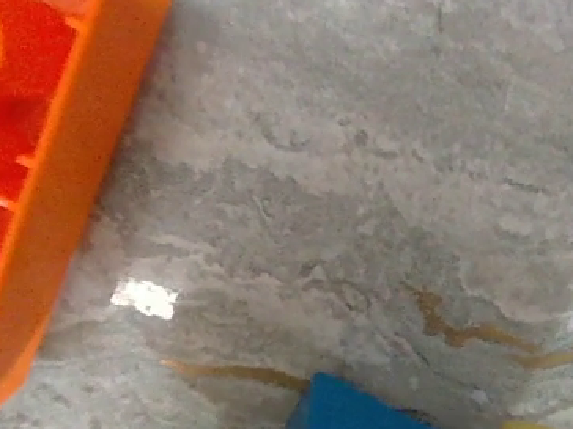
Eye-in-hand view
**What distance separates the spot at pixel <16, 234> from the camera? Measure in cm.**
7.3 centimetres

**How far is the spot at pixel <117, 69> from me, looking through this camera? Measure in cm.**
7.7 centimetres

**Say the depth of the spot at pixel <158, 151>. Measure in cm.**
9.2 centimetres

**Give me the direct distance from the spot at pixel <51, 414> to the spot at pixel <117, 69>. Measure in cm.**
5.9 centimetres

